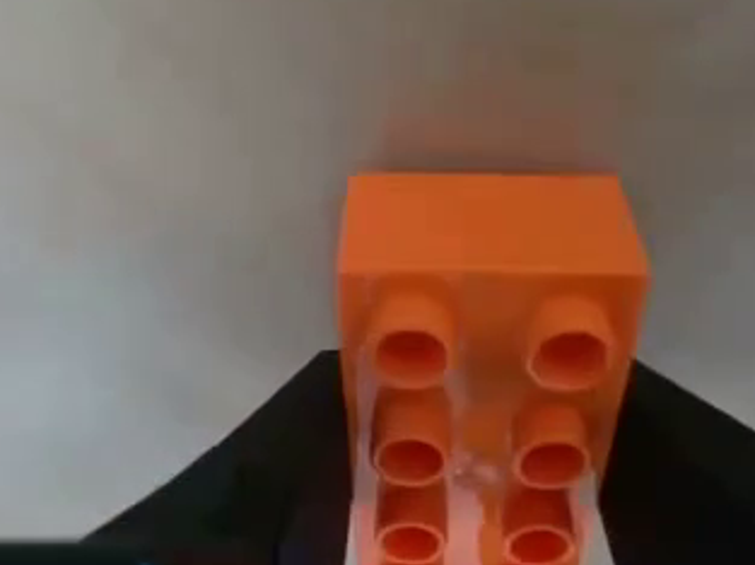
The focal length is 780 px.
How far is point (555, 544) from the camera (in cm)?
9.7
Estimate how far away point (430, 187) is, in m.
0.097
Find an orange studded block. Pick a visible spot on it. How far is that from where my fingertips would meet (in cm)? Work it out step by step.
Where the fingertips would meet: at (466, 379), depth ≈ 10.9 cm
Orange studded block: at (490, 259), depth ≈ 8.1 cm
Ahead = object depth − fingertip depth = 8.1 − 10.9 = -2.8 cm
Right of the fingertips ≈ 0.0 cm
Down from the fingertips ≈ -1.7 cm
Distance = √(ahead² + right² + down²) = √((-2.8)² + 0.0² + (-1.7)²) = 3.3 cm
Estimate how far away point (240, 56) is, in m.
0.099
